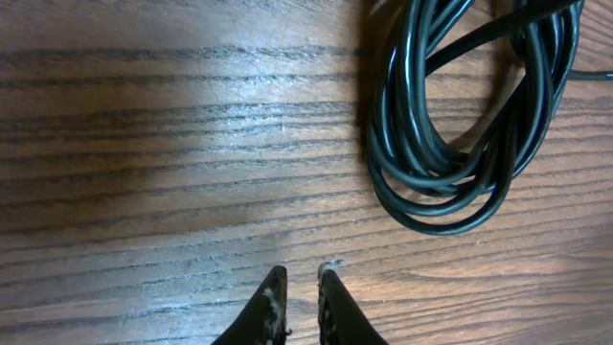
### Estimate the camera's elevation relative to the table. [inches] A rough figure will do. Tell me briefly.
The camera is at 4 inches.

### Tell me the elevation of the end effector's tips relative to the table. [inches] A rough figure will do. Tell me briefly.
I'd estimate 1 inch.

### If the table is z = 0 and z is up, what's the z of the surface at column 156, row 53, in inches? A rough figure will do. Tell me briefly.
Its height is 0 inches.

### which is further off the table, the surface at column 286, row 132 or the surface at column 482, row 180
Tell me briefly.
The surface at column 482, row 180 is higher.

